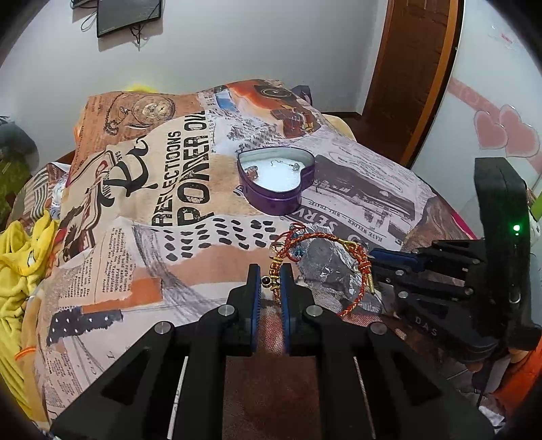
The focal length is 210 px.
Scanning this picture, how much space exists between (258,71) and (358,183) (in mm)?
1414

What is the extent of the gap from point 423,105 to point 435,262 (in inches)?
72.90

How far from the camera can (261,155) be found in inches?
10.66

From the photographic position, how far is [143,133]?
0.386 metres

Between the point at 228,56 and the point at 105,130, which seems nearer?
the point at 105,130

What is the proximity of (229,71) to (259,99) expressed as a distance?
0.862 metres

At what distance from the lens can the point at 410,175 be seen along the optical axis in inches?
12.47

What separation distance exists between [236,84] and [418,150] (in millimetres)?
1091

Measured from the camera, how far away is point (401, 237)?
20.4 centimetres

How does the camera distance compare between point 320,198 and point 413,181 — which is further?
point 413,181

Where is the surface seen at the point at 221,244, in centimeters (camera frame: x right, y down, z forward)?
(-4.4, 2.4, 18.0)

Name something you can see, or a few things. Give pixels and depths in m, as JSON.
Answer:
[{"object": "wooden door", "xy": [416, 68], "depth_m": 1.091}, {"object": "open purple heart-shaped tin", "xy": [276, 179], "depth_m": 0.241}]

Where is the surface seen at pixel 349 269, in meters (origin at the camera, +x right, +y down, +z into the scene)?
(0.074, 0.049, 0.183)

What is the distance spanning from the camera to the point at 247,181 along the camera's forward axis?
0.763 feet

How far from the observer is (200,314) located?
12.1cm

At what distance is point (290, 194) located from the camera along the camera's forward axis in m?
0.218

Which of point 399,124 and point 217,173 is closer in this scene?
point 217,173

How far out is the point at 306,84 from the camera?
4.861ft
